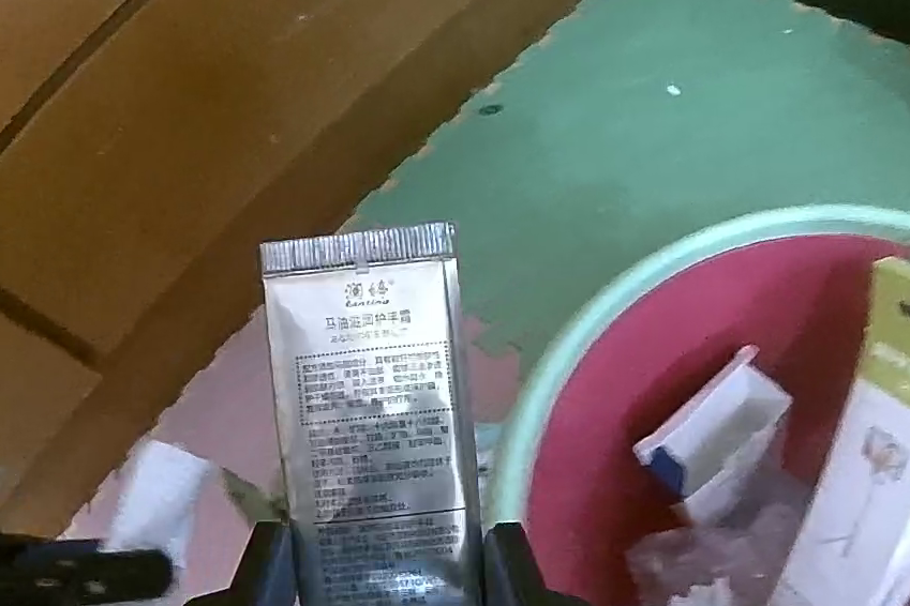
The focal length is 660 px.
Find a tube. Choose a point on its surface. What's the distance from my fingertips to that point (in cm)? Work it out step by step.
Where the fingertips would meet: pixel (396, 554), depth ≈ 12.9 cm
Tube: pixel (366, 317), depth ≈ 11.0 cm
Ahead = object depth - fingertip depth = 11.0 - 12.9 = -1.9 cm
Right of the fingertips ≈ -0.5 cm
Down from the fingertips ≈ -4.6 cm
Straight-line distance = √(ahead² + right² + down²) = √((-1.9)² + (-0.5)² + (-4.6)²) = 5.0 cm
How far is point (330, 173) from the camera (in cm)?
64.6
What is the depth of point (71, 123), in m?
0.437
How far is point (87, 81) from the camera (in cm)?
42.5
